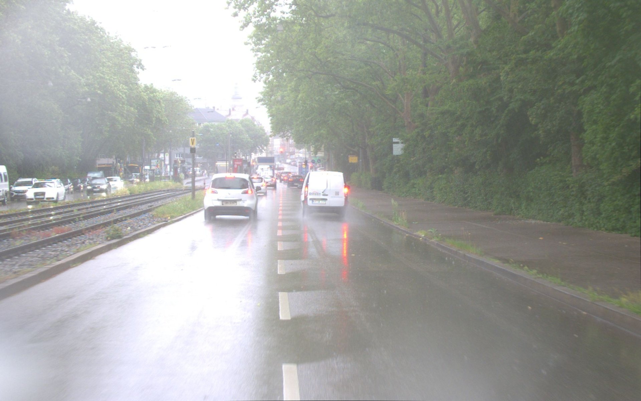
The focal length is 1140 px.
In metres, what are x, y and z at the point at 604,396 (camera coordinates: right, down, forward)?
(2.05, 1.42, 8.22)

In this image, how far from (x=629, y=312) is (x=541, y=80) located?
72.6ft

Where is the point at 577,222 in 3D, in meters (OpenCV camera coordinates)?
(7.01, 0.70, 31.00)

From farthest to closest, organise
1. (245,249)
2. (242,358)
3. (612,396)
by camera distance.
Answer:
(245,249) → (242,358) → (612,396)

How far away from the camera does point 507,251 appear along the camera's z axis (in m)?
22.6

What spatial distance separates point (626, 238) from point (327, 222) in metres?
13.5

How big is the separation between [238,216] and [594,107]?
14556mm

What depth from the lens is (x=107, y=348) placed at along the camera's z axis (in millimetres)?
10108

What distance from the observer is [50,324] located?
11.9m

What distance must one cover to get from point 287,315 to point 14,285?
402 cm

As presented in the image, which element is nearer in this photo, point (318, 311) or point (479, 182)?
point (318, 311)

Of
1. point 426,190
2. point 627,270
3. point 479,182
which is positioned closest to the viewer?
point 627,270

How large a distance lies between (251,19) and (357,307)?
43.4 metres

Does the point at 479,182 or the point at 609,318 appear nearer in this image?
the point at 609,318

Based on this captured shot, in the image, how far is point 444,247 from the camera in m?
26.2

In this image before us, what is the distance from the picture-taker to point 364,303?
14229 millimetres

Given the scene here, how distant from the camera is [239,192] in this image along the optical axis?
127ft

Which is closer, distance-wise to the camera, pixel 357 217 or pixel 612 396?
pixel 612 396

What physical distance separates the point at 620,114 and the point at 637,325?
49.5 feet

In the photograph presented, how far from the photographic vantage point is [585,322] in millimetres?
12644

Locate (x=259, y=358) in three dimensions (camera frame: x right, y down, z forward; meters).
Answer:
(-0.50, 1.37, 9.73)

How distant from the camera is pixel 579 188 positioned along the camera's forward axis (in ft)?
104

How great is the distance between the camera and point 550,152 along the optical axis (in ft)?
124
